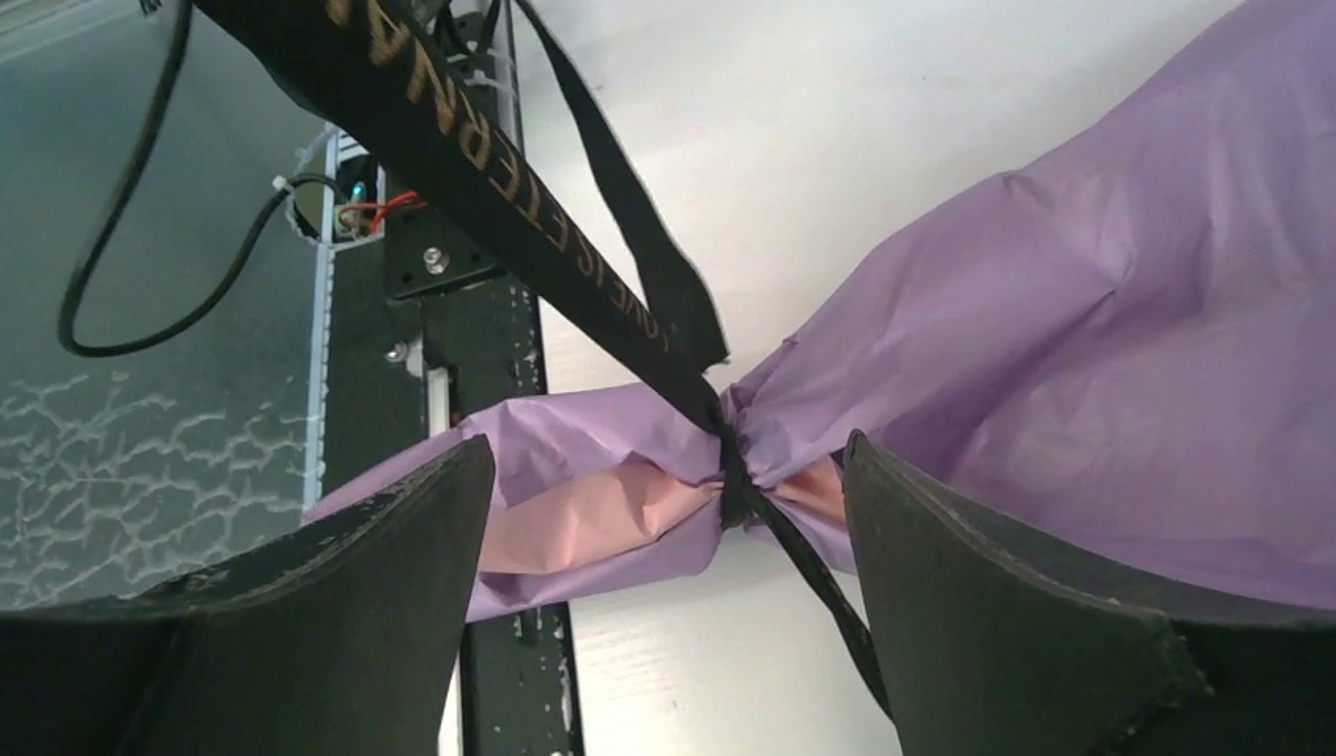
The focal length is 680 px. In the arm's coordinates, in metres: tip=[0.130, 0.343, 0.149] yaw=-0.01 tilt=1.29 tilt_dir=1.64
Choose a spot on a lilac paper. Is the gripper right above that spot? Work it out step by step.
Lilac paper: at (1068, 345)
Spot straight below the gripper: (749, 538)
Error right in the image ≈ 0.112 m
Error up in the image ≈ 0.053 m
Image right, in the arm's axes = (cos(yaw), sin(yaw)) = (cos(-0.01), sin(-0.01)) = (1.000, -0.010)
Image up, in the arm's axes = (-sin(yaw), cos(yaw)) = (0.010, 1.000)
Move = error right × image right + error up × image up = 0.112 × (1.000, -0.010) + 0.053 × (0.010, 1.000) = (0.113, 0.052) m
Target = tip + move = (0.130, 0.343) + (0.113, 0.052) = (0.243, 0.395) m
Distance to move = √(0.113² + 0.052²) = 0.124 m
Lined up (within 0.02 m)? 0.124 ≥ 0.02, so no
